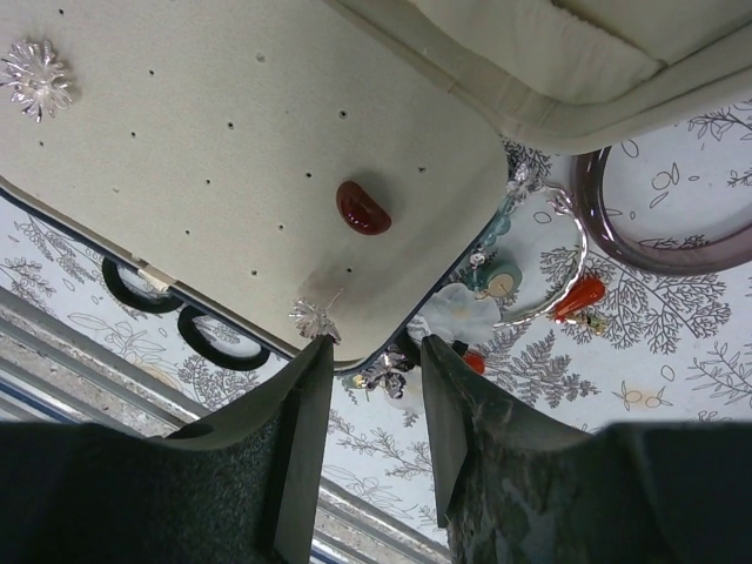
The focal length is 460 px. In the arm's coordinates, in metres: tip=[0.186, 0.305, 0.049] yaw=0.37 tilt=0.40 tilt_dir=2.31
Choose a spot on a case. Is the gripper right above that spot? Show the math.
Case: at (202, 152)
Where the gripper would land: (383, 326)
Offset right in the image ≈ -0.053 m
Offset up in the image ≈ 0.058 m
Image right, in the arm's axes = (cos(yaw), sin(yaw)) = (cos(0.37), sin(0.37)) = (0.932, 0.362)
Image up, in the arm's axes = (-sin(yaw), cos(yaw)) = (-0.362, 0.932)
Move = offset right × image right + offset up × image up = -0.053 × (0.932, 0.362) + 0.058 × (-0.362, 0.932) = (-0.070, 0.035) m
New position = tip + move = (0.186, 0.305) + (-0.070, 0.035) = (0.116, 0.340) m
Length of the move = √((-0.070)² + 0.035²) = 0.078 m
Lined up (within 0.02 m)? 0.078 ≥ 0.02, so no
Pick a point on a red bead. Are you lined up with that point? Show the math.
Red bead: at (361, 212)
Where the gripper would land: (383, 326)
Offset right in the image ≈ -0.005 m
Offset up in the image ≈ 0.044 m
Image right, in the arm's axes = (cos(yaw), sin(yaw)) = (cos(0.37), sin(0.37)) = (0.932, 0.362)
Image up, in the arm's axes = (-sin(yaw), cos(yaw)) = (-0.362, 0.932)
Move = offset right × image right + offset up × image up = -0.005 × (0.932, 0.362) + 0.044 × (-0.362, 0.932) = (-0.021, 0.039) m
New position = tip + move = (0.186, 0.305) + (-0.021, 0.039) = (0.165, 0.344) m
Length of the move = √((-0.021)² + 0.039²) = 0.044 m
Lined up (within 0.02 m)? 0.044 ≥ 0.02, so no
